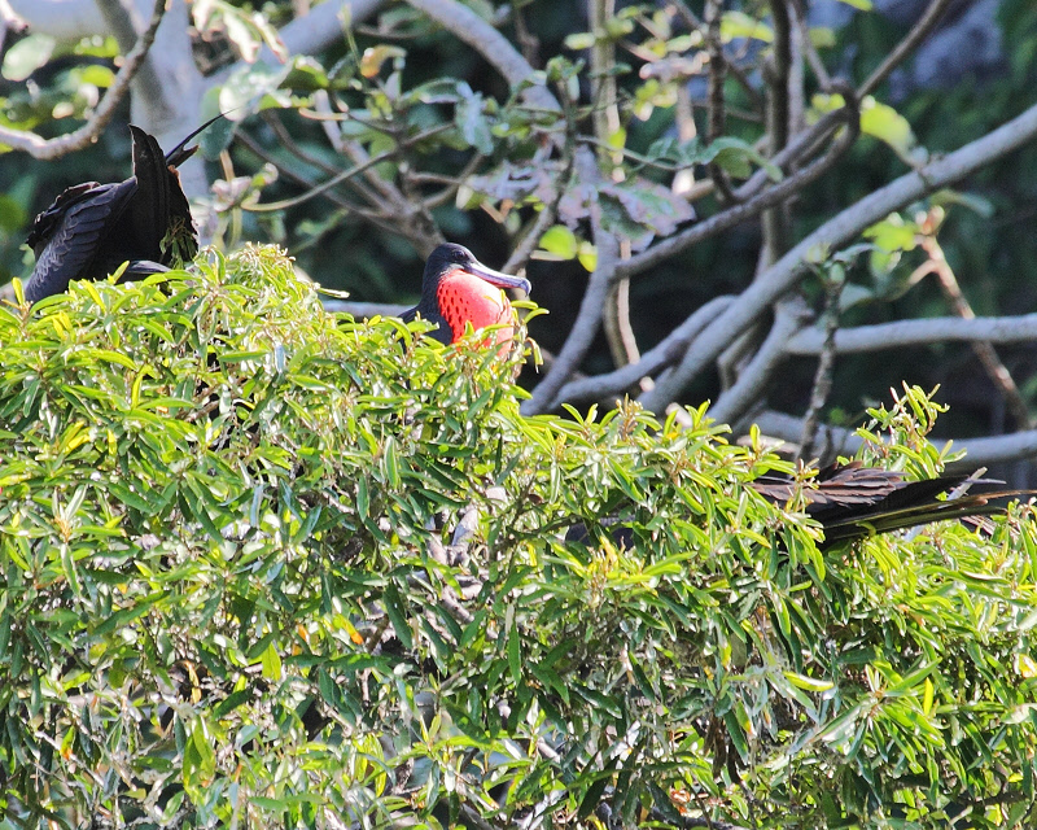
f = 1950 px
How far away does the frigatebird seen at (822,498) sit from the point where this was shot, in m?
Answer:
2.762 meters
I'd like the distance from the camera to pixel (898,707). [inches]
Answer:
105.4 inches
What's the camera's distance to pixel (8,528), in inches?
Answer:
98.2 inches
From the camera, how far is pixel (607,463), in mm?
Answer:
2679 millimeters
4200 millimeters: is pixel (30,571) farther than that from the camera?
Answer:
No
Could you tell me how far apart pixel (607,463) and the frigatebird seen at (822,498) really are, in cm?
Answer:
32.4 centimeters
